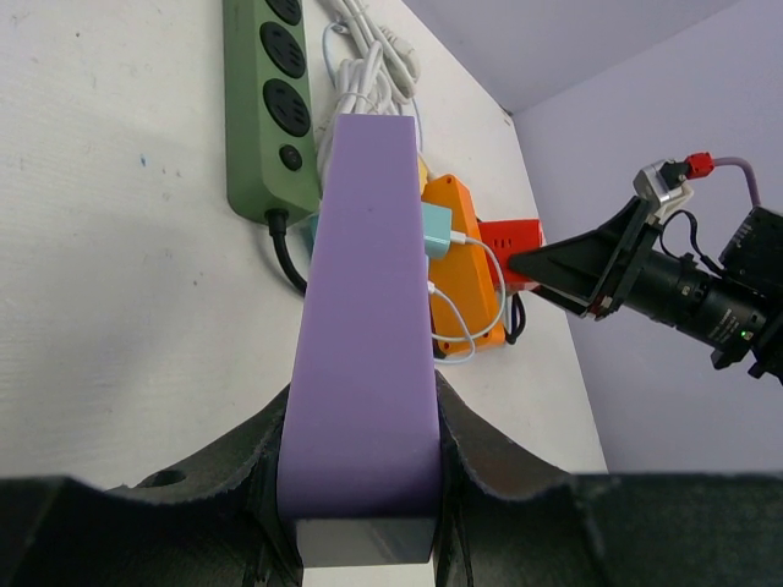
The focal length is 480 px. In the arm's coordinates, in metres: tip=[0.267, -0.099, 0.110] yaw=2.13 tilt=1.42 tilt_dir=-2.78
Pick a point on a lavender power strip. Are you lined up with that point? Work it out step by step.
Lavender power strip: at (360, 449)
Where the gripper would land if lowered straight down: (177, 424)
Offset right in the picture ≈ -0.037 m, after correcting for the viewing angle (in raw pixels, the point is right of the landing spot)
Offset up in the picture ≈ -0.030 m
Picture right, in the arm's axes = (cos(yaw), sin(yaw)) = (cos(2.13), sin(2.13)) = (-0.531, 0.848)
Picture up, in the arm's axes = (-sin(yaw), cos(yaw)) = (-0.848, -0.531)
Move = offset right × picture right + offset up × picture up = -0.037 × (-0.531, 0.848) + (-0.030) × (-0.848, -0.531) = (0.045, -0.015) m
New position = tip + move = (0.267, -0.099) + (0.045, -0.015) = (0.312, -0.114) m
Distance to move = √(0.045² + (-0.015)²) = 0.047 m
Lined up (within 0.02 m)? 0.047 ≥ 0.02, so no
